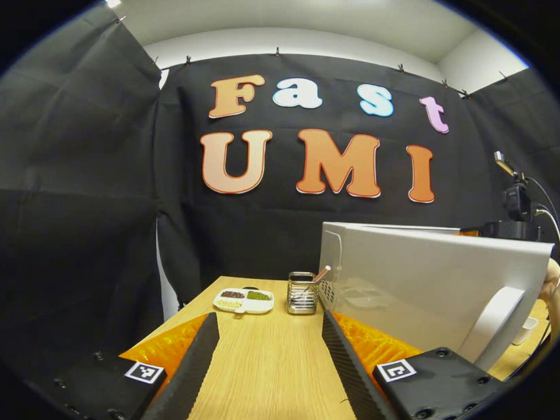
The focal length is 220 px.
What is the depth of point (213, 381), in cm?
22.8
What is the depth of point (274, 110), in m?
0.866
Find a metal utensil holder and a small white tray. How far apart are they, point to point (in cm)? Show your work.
Metal utensil holder: at (301, 286), depth ≈ 54.9 cm
Small white tray: at (241, 305), depth ≈ 52.2 cm
Gap across the image ≈ 16.6 cm
Depth gap = 54.9 - 52.2 = 2.7 cm
Total distance = √(gap across the image² + depth gap²) = √(16.6² + 2.7²) = 16.8 cm
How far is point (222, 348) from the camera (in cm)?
33.0
